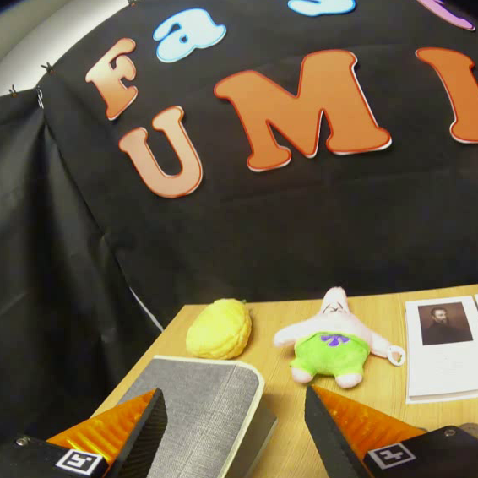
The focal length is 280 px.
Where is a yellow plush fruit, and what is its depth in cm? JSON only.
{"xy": [219, 328], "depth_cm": 62.5}
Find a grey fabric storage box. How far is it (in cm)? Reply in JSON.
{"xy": [203, 423], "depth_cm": 32.2}
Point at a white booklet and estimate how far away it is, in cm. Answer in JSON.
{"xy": [448, 349], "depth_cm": 39.6}
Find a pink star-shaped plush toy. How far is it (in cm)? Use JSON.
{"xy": [334, 339], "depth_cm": 46.3}
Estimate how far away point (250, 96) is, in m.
0.545
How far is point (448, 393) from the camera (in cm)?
32.3
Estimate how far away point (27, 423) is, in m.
0.665
